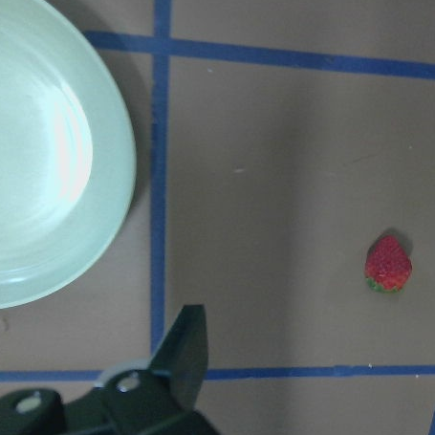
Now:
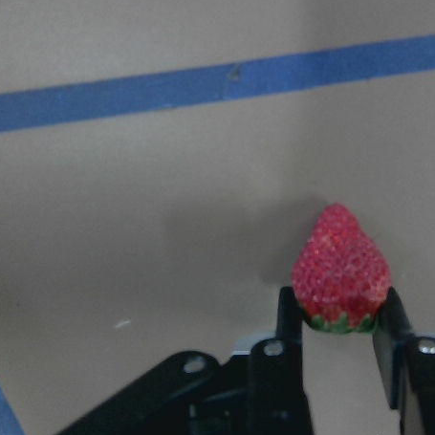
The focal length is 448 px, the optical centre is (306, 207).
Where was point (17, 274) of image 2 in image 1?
[201, 132]
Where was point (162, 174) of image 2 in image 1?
[283, 98]
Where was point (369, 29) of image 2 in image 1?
[393, 53]
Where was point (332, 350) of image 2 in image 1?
[339, 219]
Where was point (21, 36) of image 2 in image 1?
[245, 22]
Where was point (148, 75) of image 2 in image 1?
[292, 51]
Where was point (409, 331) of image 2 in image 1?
on the gripper
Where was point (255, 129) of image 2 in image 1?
[331, 87]
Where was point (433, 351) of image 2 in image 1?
on the gripper
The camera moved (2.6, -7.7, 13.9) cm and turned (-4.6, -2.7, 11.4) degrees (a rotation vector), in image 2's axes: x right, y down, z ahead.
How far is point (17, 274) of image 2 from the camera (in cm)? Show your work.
In image 1: (201, 132)
Lens distortion: small
Corrected for the turn = (201, 132) rotated by (4.6, 2.7, -11.4) degrees = (205, 116)
Shift in x = 205 − 17 = 188 px
Pixels from centre = 205 − 306 = -101 px
Depth = (focal length × move right − pixels from centre × move ahead) / shift = (448 × 2.6 − (-101) × 13.9) / 188 = (1164.8 − (-1403.9)) / 188 = 2568.7 / 188 = 13.7 cm
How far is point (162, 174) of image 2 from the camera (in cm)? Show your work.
In image 1: (283, 98)
Lens distortion: small
Corrected for the turn = (283, 98) rotated by (4.6, 2.7, -11.4) degrees = (279, 64)
Shift in x = 279 − 162 = 117 px
Pixels from centre = 279 − 306 = -27 px
Depth = (focal length × move right − pixels from centre × move ahead) / shift = (448 × 2.6 − (-27) × 13.9) / 117 = (1164.8 − (-375.3)) / 117 = 1540.1 / 117 = 13.2 cm
